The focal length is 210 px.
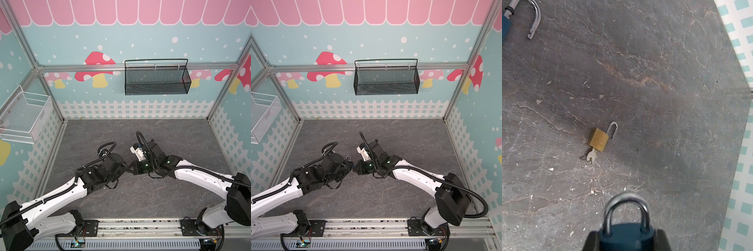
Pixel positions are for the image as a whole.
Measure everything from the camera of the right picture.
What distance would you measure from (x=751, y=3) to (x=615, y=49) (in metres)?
0.444

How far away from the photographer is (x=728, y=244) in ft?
2.164

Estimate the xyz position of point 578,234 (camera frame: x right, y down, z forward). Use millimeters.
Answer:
(-66, 138, 283)

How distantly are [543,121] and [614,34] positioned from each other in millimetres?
158

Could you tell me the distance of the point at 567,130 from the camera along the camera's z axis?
263 mm

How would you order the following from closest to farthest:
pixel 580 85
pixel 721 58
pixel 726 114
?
1. pixel 580 85
2. pixel 721 58
3. pixel 726 114

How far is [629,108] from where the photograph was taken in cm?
33.9

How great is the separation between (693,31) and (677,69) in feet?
0.325

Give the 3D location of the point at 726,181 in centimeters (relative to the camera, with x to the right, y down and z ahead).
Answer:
(30.0, 15.8, 64.6)

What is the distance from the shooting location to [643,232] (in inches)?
3.52

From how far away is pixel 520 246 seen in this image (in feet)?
0.756

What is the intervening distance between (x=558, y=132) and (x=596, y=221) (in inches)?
5.39

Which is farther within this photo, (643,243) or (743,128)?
(743,128)

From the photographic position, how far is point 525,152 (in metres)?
0.228

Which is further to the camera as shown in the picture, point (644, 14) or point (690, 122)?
point (690, 122)

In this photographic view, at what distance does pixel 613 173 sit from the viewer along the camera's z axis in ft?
1.057

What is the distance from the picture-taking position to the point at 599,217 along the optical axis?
1.005ft
